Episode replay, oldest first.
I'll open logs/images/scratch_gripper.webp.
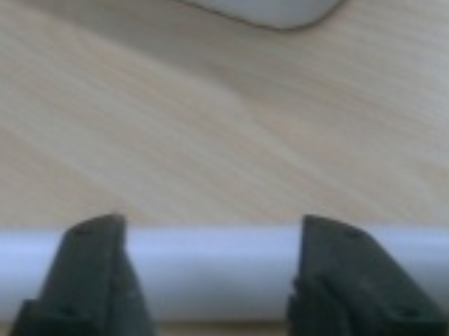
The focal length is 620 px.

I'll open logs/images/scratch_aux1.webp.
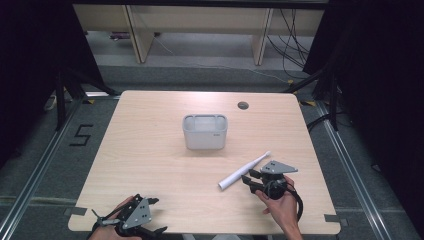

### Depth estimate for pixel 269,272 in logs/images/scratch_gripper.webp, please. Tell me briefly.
Pixel 269,272 in logs/images/scratch_gripper.webp sits 155mm from the camera.

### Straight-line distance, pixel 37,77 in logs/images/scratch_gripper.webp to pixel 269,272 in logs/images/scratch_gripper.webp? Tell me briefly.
The distance from pixel 37,77 in logs/images/scratch_gripper.webp to pixel 269,272 in logs/images/scratch_gripper.webp is 135mm.

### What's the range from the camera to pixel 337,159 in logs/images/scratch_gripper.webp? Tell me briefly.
The depth of pixel 337,159 in logs/images/scratch_gripper.webp is 207mm.

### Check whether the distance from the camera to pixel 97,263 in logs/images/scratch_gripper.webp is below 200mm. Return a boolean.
True

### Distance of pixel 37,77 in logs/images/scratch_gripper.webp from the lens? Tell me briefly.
Relative to the camera, pixel 37,77 in logs/images/scratch_gripper.webp sits at a depth of 239mm.

